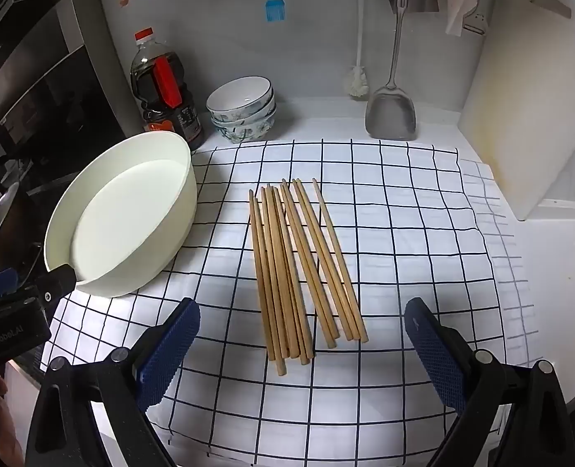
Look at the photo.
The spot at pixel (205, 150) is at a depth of 0.433 meters.
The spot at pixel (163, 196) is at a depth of 0.360 meters.
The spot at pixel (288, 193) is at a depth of 0.358 meters.
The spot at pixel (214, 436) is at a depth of 0.187 meters.
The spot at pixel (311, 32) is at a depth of 0.342 meters.
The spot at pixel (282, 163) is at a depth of 0.390 meters.
